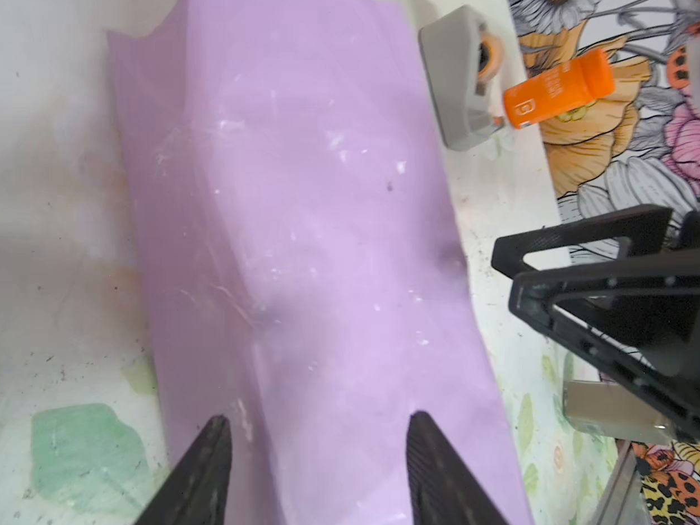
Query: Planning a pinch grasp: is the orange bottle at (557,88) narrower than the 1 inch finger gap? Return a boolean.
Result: False
